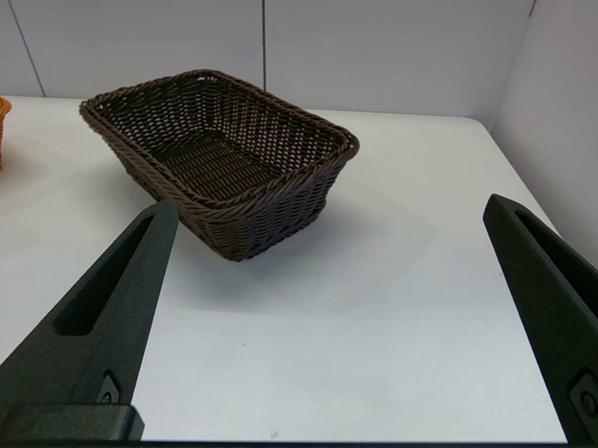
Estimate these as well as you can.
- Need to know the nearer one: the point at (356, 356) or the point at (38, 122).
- The point at (356, 356).
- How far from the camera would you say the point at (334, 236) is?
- 47cm.
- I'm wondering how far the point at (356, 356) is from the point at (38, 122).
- 65cm.
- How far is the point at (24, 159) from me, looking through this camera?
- 55cm.
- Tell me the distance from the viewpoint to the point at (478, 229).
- 51cm.
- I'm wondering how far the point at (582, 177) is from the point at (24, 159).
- 77cm.
